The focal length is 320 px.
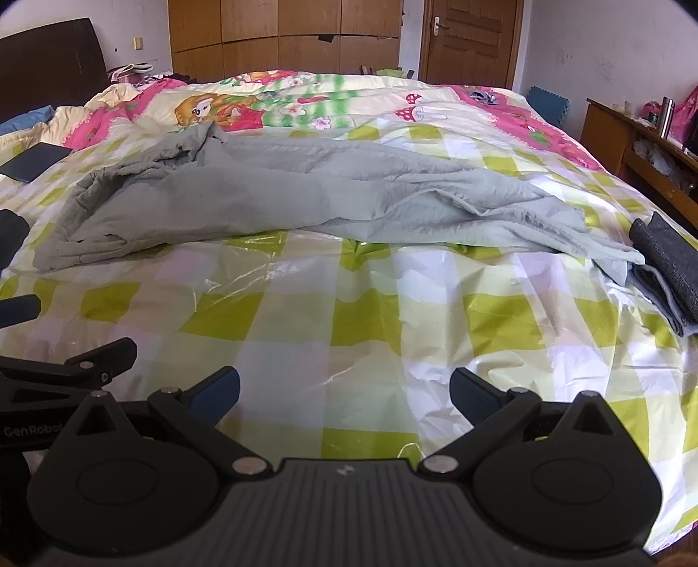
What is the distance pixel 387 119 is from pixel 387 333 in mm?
555

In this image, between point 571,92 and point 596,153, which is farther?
point 571,92

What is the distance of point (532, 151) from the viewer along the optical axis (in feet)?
1.807

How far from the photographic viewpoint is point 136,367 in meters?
0.175

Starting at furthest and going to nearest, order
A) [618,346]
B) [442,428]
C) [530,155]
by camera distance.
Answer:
[530,155] > [618,346] > [442,428]

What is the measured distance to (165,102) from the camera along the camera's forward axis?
76.6 centimetres

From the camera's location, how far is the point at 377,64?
1.830 meters

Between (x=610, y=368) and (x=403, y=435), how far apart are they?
0.167 metres

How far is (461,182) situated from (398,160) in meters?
0.104

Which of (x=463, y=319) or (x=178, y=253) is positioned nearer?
(x=463, y=319)

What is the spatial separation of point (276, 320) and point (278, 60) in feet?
7.531

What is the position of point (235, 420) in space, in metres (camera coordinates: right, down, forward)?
(-0.058, 0.068, 0.157)

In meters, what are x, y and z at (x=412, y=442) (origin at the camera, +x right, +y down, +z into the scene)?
(0.035, 0.078, 0.154)

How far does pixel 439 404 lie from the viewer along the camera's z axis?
0.176 metres

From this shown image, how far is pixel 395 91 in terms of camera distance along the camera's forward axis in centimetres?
78.5

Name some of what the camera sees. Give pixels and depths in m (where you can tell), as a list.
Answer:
- dark folded cloth (668, 266)
- grey pants (279, 192): 0.322 m
- green-checked plastic sheet (349, 314): 0.222 m

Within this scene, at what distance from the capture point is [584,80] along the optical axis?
54.02 inches

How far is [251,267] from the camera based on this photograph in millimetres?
268
